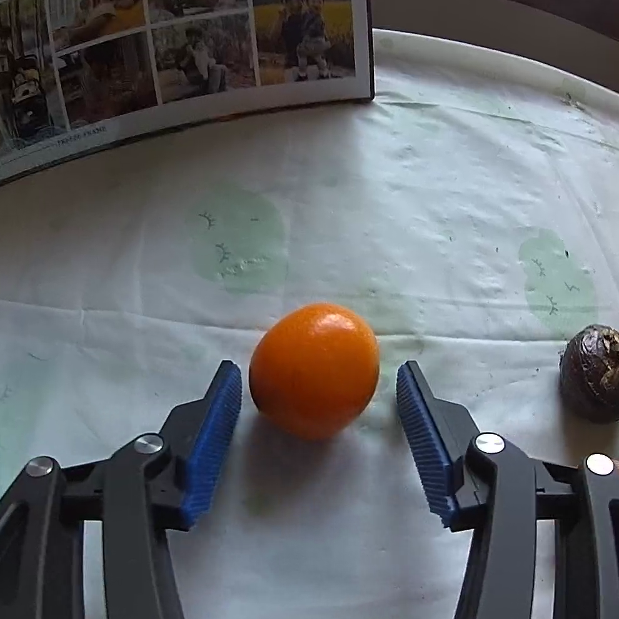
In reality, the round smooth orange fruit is 4.0 cm wide.
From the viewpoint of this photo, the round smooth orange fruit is 9.9 cm away.
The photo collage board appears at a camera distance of 19.6 cm.
